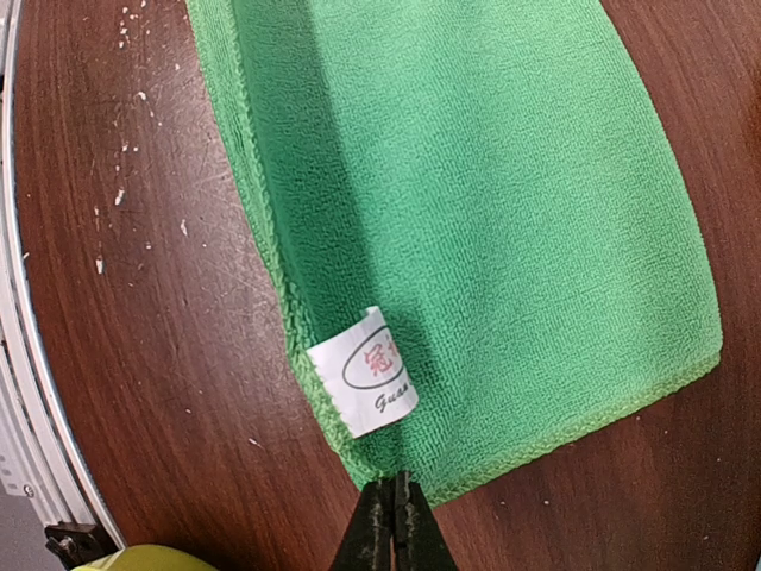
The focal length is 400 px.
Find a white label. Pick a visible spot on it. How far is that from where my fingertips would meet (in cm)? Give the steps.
Where the fingertips would meet: pixel (392, 499), depth ~ 9.2 cm
White label: pixel (358, 363), depth ~ 9.2 cm
Ahead = object depth - fingertip depth = 9.2 - 9.2 = 0.0 cm
Right of the fingertips ~ -0.8 cm
Down from the fingertips ~ -3.6 cm
Total distance = sqrt(ahead**2 + right**2 + down**2) = sqrt(0.0**2 + (-0.8)**2 + (-3.6)**2) = 3.7 cm
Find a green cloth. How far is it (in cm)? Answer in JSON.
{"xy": [453, 165], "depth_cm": 12.5}
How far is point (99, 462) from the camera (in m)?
0.160
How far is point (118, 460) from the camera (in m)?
0.158
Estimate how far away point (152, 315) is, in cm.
14.9
